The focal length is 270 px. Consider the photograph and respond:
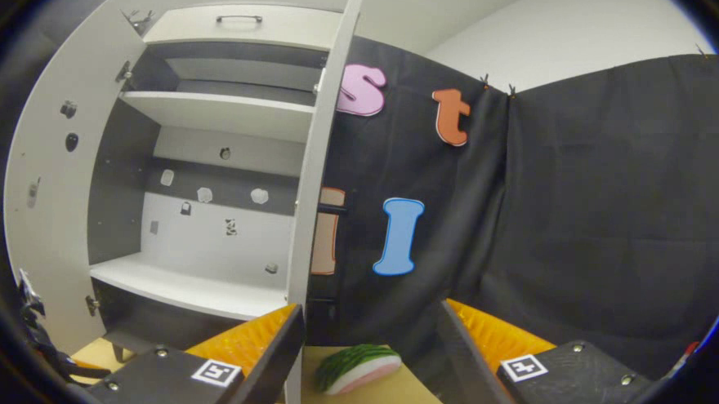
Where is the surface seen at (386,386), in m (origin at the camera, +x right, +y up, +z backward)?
(0.080, -0.661, -0.630)

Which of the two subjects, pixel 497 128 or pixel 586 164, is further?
pixel 497 128

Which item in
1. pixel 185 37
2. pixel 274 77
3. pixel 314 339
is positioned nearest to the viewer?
pixel 185 37

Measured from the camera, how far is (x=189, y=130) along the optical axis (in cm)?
62.8

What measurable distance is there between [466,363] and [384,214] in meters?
0.772

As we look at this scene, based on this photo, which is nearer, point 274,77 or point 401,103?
point 274,77

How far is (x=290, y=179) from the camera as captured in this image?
0.712 metres

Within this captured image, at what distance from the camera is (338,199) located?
2.643 feet

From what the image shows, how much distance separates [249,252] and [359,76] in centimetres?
74.4

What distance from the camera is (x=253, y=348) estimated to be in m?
0.092

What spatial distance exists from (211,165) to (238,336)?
0.686 metres

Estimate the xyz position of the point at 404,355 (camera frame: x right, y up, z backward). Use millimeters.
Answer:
(176, -716, -893)

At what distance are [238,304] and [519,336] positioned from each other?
0.574m

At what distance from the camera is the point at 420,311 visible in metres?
0.900

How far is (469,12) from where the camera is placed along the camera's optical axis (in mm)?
1328

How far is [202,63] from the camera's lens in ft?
1.634

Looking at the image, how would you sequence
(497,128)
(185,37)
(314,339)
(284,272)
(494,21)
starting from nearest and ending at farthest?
1. (185,37)
2. (284,272)
3. (314,339)
4. (497,128)
5. (494,21)

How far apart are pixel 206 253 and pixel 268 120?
1.490 feet

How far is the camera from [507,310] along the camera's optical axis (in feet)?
2.497

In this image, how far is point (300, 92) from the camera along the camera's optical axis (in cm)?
68.3

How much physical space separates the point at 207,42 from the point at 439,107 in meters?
0.807

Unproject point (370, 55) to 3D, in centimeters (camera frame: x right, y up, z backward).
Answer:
(3.8, 63.9, -85.9)

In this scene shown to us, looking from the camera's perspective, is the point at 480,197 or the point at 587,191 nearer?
the point at 587,191
